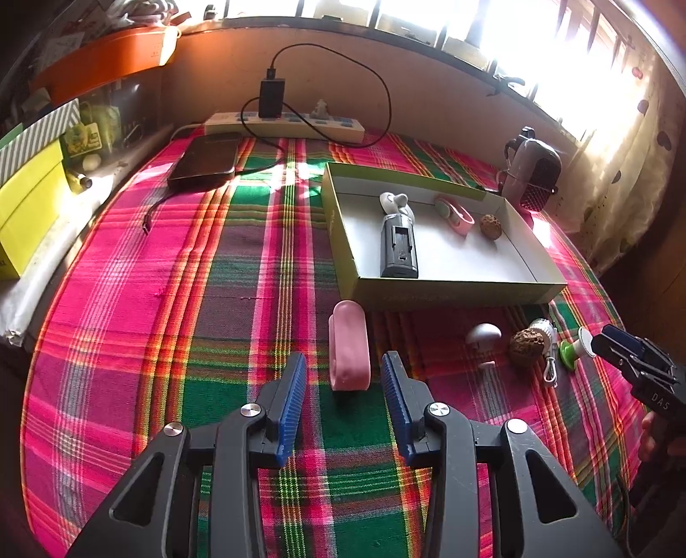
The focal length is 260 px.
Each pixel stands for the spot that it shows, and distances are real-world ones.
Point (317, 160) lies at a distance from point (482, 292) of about 25.0 centimetres.
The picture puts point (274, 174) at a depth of 26.7 centimetres.
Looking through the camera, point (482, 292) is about 17.7 centimetres away.
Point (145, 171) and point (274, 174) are 17.7 centimetres apart.
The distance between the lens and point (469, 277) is 22.1 centimetres.
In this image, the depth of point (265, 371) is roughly 13.7 centimetres.
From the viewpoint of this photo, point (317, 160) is 30.5 centimetres away.
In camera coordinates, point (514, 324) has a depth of 19.8 centimetres.
